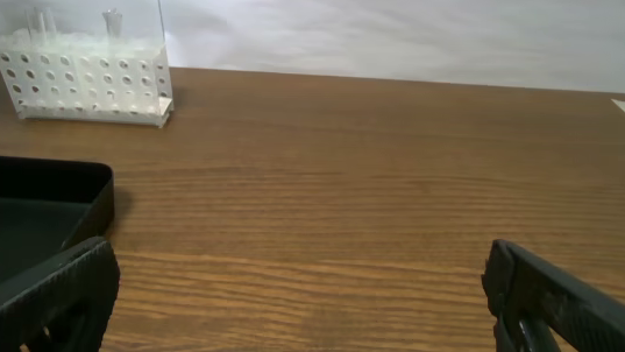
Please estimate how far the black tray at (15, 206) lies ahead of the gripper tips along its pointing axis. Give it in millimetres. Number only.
193
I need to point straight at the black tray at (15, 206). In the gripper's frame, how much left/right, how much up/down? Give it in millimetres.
258 to the left, 134 down
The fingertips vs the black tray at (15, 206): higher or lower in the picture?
lower
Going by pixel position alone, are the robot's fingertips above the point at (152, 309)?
yes
